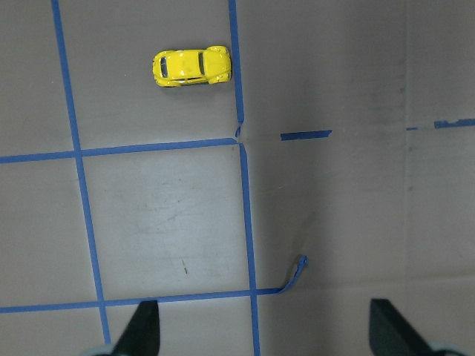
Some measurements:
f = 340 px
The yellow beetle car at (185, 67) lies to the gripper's left.
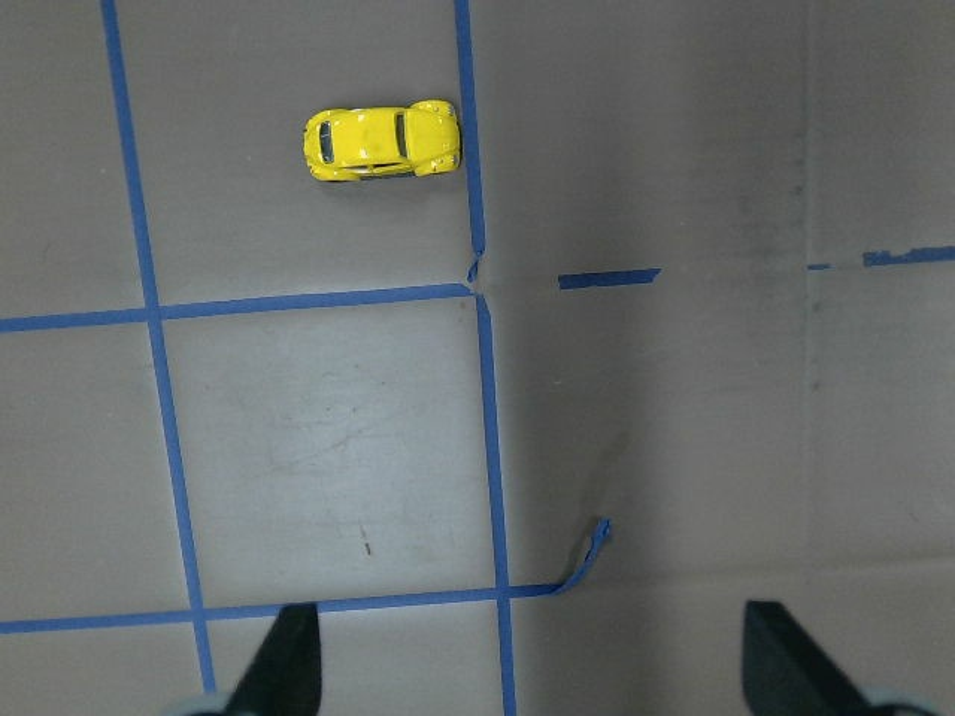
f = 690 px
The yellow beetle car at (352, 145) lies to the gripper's left.
